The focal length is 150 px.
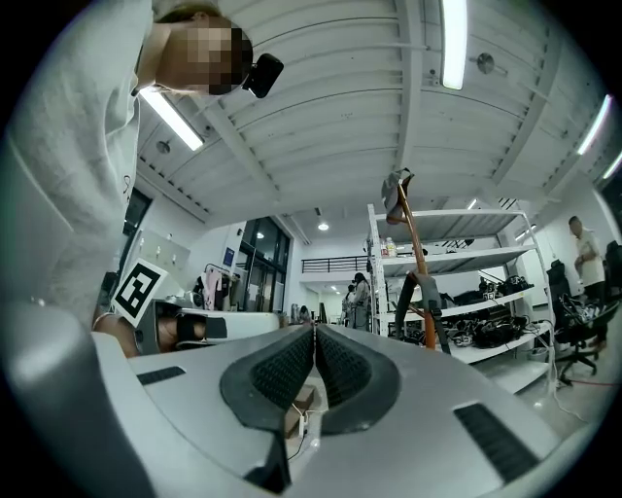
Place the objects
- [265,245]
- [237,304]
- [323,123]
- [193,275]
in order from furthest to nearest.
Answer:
1. [265,245]
2. [237,304]
3. [193,275]
4. [323,123]

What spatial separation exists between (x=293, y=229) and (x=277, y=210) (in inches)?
155.72

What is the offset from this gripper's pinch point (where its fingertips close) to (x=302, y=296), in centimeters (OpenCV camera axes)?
(-45.6, 198.9, 615.9)

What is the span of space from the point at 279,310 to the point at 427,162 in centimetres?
652.8

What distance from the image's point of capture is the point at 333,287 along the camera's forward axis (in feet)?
19.31

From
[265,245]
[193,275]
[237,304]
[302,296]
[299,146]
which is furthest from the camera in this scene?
[302,296]

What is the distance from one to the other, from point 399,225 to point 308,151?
1426 mm

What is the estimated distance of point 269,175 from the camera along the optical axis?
2061 millimetres

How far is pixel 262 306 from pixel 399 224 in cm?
512.3

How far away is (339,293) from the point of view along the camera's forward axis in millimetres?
5722

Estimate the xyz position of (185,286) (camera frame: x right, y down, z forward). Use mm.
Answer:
(-2534, 724, 2308)

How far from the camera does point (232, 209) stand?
272.8 cm

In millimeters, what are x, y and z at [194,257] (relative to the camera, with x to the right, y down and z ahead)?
(-2498, 156, 2596)

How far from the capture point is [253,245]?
4.86 metres

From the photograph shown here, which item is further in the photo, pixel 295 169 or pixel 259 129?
pixel 295 169

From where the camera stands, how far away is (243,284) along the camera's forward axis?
428.9cm

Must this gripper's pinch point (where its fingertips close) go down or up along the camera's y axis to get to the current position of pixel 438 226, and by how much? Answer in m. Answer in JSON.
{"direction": "up", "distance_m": 0.298}

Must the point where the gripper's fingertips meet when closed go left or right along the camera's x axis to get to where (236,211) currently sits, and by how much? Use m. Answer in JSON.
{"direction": "left", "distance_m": 1.519}

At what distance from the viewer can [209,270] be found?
270.8 cm

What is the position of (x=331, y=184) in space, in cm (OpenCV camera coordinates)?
(29.5, -103.9, 219.4)

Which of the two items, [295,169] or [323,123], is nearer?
[323,123]

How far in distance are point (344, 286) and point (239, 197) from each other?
484.7cm

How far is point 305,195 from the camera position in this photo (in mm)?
2245

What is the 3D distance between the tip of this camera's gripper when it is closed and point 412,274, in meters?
0.47

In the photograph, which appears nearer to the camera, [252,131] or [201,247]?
[252,131]

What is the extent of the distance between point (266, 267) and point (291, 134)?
15.810 feet

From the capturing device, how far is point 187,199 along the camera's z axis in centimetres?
238.7
